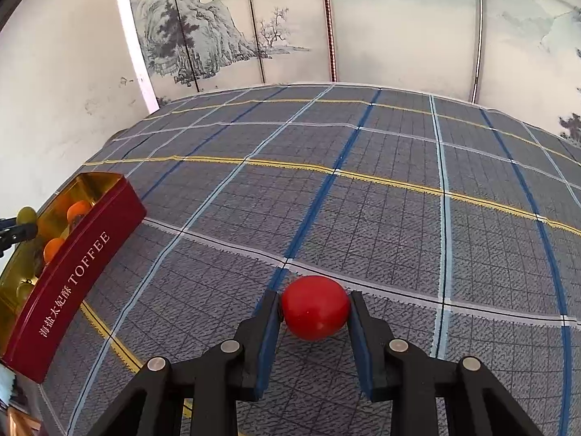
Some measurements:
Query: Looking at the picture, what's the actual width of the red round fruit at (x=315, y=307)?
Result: It's about 2.9 cm across.
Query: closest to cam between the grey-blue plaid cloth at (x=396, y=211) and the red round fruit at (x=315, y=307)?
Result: Closer: the red round fruit
